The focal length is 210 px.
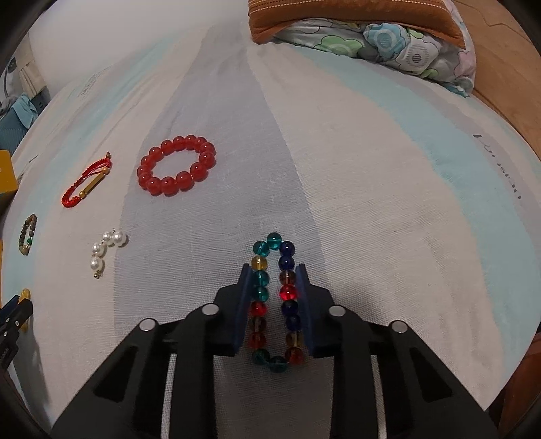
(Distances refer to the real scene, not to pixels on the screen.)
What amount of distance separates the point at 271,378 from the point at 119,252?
0.427 feet

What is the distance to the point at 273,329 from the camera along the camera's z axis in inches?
3.99

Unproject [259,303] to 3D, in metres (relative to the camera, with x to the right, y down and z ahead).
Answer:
(-0.009, 0.045, 0.106)

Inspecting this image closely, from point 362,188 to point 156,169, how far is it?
0.18 meters

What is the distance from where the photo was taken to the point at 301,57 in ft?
1.28

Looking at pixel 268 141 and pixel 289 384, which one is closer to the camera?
pixel 289 384

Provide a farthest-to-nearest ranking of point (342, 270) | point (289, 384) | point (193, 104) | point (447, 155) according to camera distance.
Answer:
point (193, 104) > point (447, 155) > point (342, 270) > point (289, 384)

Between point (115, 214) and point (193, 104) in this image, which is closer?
point (115, 214)

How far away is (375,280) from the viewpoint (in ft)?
0.38

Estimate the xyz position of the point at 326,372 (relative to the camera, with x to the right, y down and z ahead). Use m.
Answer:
(0.027, 0.082, 0.088)

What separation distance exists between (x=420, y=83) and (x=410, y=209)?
1.593 feet

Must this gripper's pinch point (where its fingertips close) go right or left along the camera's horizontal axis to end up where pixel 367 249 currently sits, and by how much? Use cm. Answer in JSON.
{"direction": "right", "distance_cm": 5.7}

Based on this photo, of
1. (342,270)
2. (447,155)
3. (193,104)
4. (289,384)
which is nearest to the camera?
(289,384)

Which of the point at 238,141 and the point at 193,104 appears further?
the point at 193,104

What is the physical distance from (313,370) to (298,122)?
21.2 centimetres

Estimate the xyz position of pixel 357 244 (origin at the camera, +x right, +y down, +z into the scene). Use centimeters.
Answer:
(5.2, 1.6, 12.7)

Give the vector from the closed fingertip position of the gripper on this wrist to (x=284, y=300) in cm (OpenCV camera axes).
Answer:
(0.3, 0.8, -2.1)

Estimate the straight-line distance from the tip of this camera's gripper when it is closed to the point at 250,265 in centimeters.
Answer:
2.2

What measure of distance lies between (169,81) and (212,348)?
0.47 m

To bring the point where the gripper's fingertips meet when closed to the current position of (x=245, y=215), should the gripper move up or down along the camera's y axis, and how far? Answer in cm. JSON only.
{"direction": "up", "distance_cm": 3.9}

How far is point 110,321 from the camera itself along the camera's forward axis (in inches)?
3.65

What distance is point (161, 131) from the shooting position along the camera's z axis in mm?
198

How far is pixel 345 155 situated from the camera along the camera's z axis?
0.17 meters

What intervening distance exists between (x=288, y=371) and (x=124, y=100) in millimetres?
511

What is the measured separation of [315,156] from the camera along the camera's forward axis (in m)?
0.17

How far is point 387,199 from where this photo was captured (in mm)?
146

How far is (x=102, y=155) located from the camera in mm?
182
